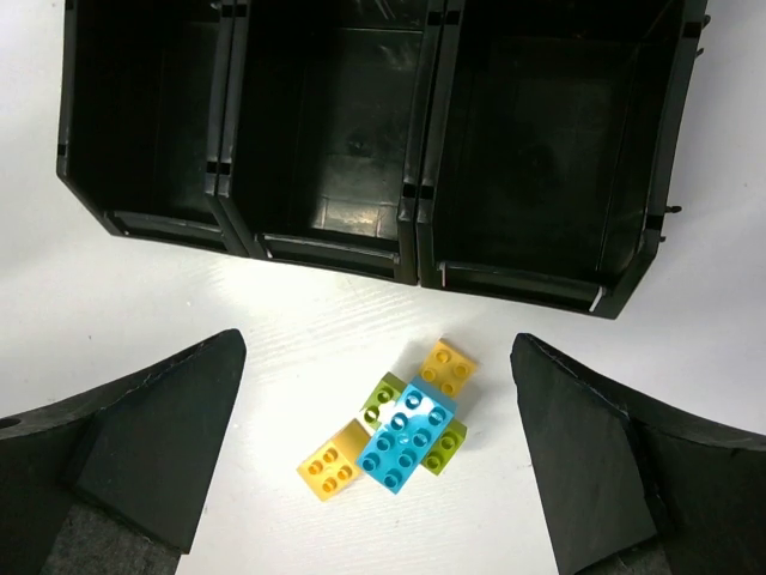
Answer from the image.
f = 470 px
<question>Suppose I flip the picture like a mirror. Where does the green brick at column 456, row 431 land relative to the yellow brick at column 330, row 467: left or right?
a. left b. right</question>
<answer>a. left</answer>
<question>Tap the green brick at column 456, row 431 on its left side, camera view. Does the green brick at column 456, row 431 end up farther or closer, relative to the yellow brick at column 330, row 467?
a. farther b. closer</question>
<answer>a. farther</answer>
